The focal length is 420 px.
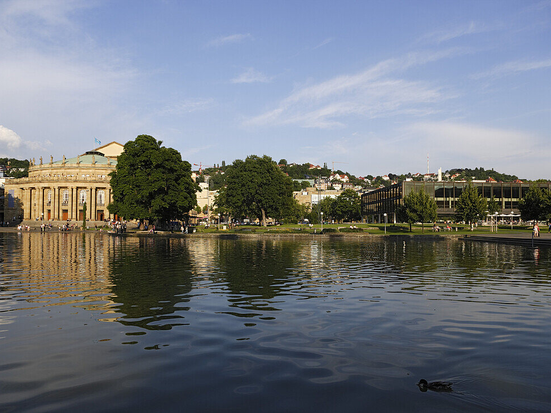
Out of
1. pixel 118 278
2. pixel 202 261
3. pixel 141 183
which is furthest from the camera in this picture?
pixel 141 183

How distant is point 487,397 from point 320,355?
2.98 metres

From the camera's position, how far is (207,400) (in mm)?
6190

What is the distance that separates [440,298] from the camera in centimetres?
1464

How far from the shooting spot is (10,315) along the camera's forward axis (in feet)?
37.5

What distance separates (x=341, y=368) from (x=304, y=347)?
1.32 m

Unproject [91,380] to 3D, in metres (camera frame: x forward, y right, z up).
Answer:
(6.87, -3.04, -2.87)

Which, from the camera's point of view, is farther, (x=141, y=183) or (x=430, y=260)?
(x=141, y=183)

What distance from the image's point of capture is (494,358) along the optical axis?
8232 millimetres

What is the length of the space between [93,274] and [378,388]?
17.1 metres

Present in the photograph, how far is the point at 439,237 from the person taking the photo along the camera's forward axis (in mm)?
68829

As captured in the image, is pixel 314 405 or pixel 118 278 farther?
pixel 118 278

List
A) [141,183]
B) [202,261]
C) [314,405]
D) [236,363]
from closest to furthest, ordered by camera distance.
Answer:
[314,405], [236,363], [202,261], [141,183]

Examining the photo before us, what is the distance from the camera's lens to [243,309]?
12.6 metres

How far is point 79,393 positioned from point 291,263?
20.6 meters

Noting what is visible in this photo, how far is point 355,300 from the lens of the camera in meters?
14.3

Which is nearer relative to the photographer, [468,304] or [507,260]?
[468,304]

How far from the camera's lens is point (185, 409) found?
5880 millimetres

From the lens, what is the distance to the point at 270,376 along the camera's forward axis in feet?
23.4

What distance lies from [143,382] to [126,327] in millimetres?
3859

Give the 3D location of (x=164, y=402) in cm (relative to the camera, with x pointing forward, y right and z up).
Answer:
(608, -162, -286)

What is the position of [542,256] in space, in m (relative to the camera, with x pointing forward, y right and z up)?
(34.53, 21.69, -4.04)

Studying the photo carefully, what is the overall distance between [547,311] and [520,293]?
342 centimetres
